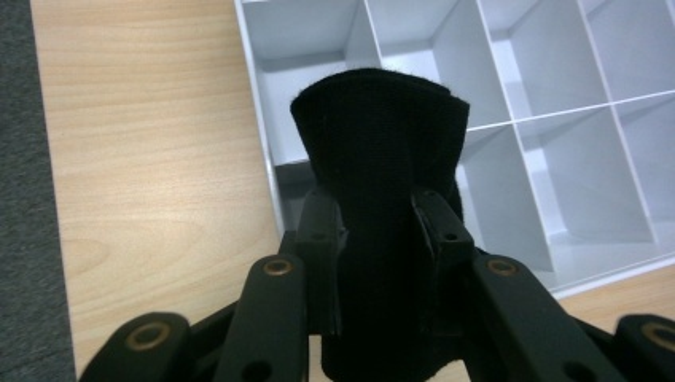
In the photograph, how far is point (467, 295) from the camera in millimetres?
74

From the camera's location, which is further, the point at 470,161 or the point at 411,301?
the point at 470,161

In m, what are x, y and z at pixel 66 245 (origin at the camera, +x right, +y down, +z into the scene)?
(-0.144, 0.029, 0.182)

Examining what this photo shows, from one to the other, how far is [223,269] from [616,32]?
0.986ft

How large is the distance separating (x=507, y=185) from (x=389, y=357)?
0.126 m

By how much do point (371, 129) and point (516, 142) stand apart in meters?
0.116

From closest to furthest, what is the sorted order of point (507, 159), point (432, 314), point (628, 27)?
point (432, 314)
point (507, 159)
point (628, 27)

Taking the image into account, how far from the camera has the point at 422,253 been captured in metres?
0.083

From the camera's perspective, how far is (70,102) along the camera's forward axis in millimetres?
191

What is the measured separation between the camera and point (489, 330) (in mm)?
61

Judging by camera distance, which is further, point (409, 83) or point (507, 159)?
point (507, 159)

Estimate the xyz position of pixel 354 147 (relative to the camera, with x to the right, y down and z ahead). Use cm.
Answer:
(0.4, -1.2, 9.1)

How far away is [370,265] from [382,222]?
12 mm

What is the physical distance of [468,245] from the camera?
7.5 cm

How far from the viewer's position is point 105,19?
200 mm

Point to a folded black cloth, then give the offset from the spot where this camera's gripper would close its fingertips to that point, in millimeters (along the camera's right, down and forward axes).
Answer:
(378, 152), offset (1, -18, -23)

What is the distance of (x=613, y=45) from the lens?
0.782 feet

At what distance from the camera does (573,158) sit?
0.698 ft
